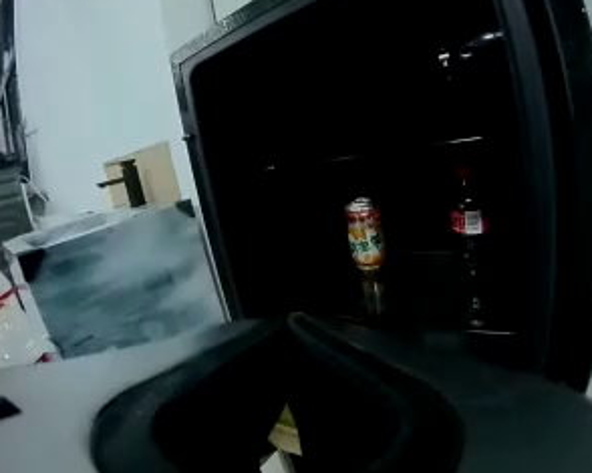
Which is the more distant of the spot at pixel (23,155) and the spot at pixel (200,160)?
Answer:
the spot at pixel (23,155)
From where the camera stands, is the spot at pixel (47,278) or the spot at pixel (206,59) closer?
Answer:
the spot at pixel (206,59)
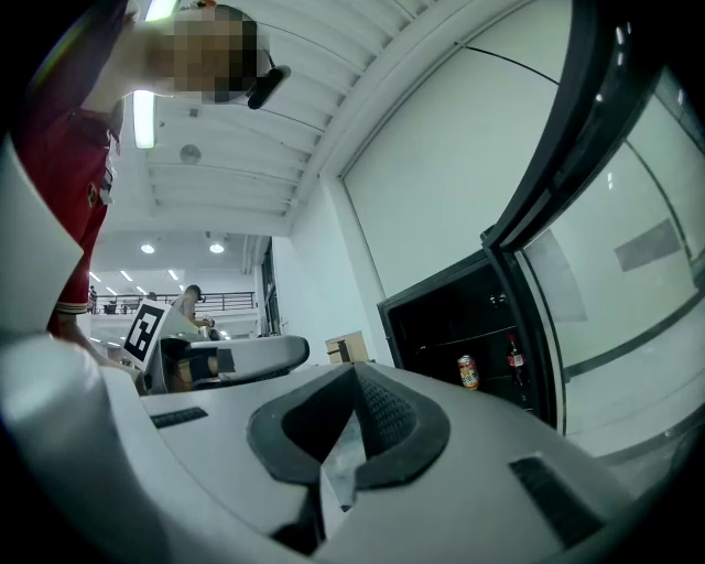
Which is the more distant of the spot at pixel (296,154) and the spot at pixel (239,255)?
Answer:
the spot at pixel (239,255)
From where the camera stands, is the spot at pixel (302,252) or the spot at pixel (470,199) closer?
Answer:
the spot at pixel (470,199)
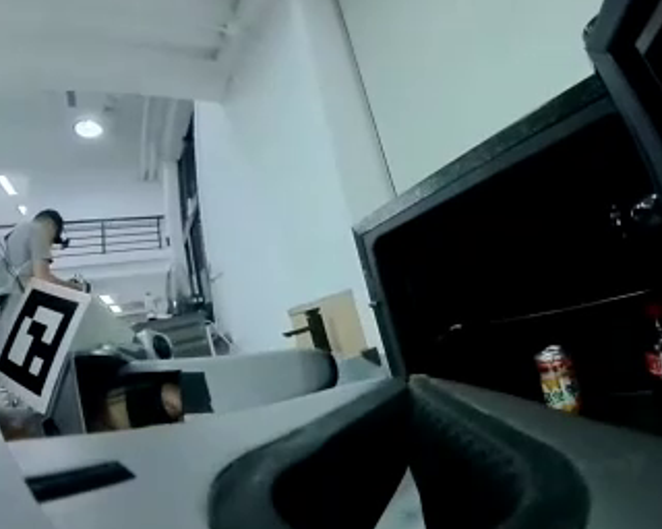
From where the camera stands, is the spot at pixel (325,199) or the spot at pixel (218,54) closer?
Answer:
the spot at pixel (325,199)
